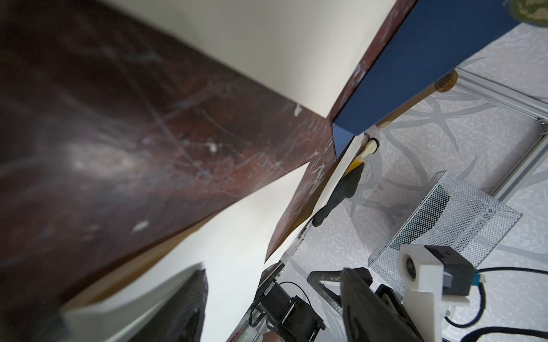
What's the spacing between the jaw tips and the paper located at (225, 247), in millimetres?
30 mm
